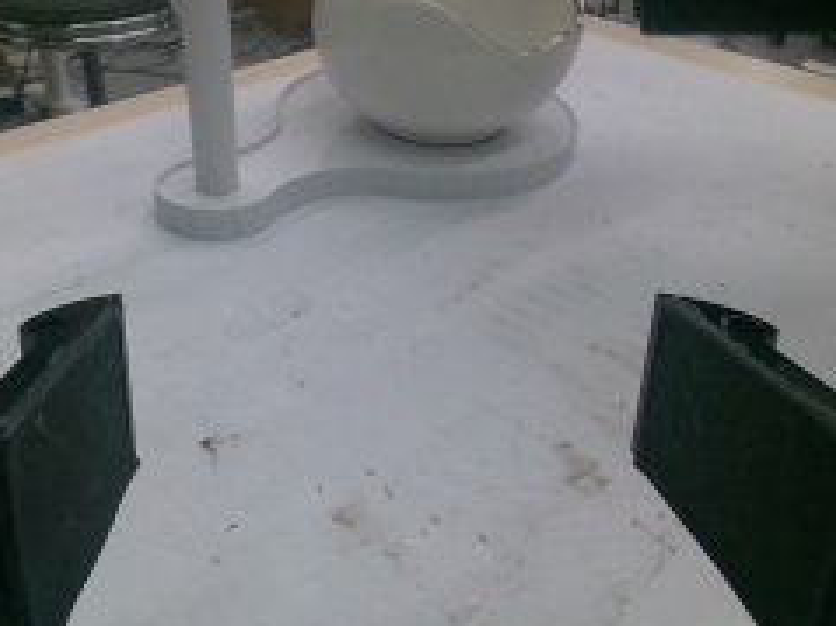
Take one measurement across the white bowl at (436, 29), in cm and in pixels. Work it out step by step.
Actual size ≈ 12.9 cm
Endpoints: (316, 29), (578, 29)
Size in pixels = 578 - 316 = 262 px
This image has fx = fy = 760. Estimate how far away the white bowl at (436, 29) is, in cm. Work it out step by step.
Distance from the camera = focal length * actual size / size in pixels = 760 * 12.9 / 262 = 37.4 cm
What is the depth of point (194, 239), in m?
0.340
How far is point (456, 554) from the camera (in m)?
0.211
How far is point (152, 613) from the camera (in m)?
0.195
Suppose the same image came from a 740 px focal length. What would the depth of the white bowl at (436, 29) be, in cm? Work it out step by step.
Distance from the camera = focal length * actual size / size in pixels = 740 * 12.9 / 262 = 36.4 cm
